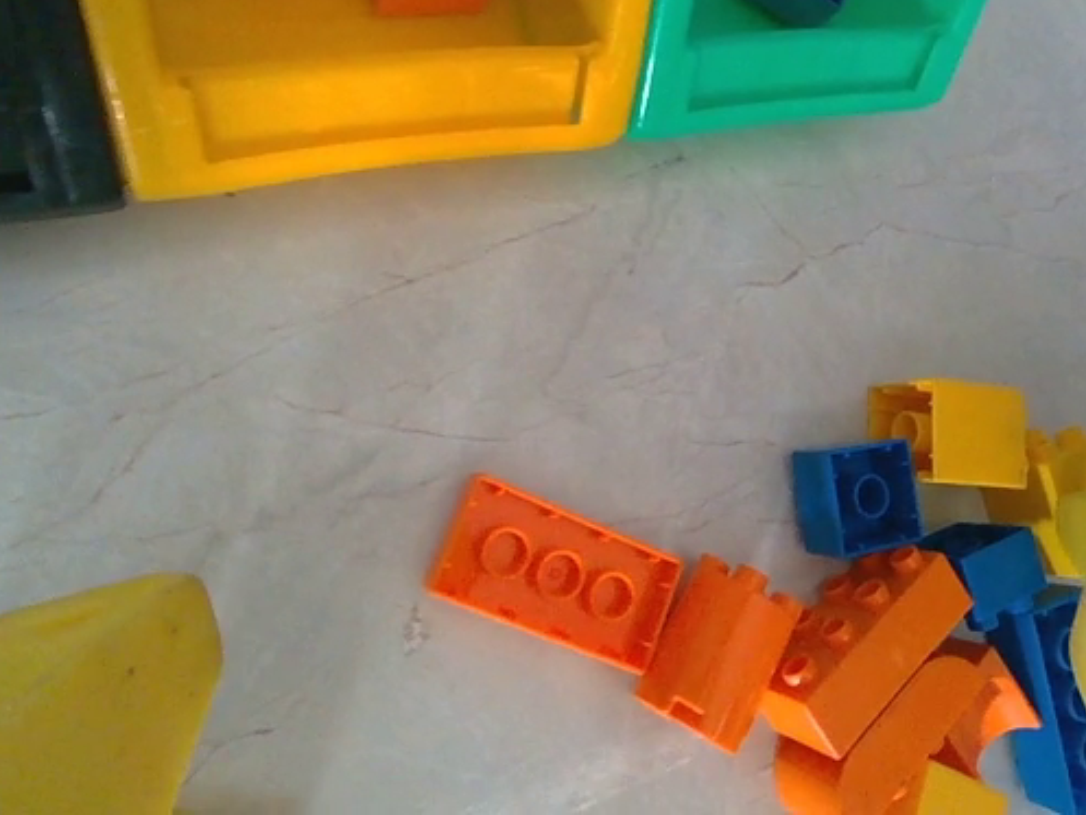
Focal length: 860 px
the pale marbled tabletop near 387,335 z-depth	9.0 inches
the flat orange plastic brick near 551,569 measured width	1.2 inches
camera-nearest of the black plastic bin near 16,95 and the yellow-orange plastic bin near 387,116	The black plastic bin
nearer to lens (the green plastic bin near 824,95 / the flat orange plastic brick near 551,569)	The flat orange plastic brick
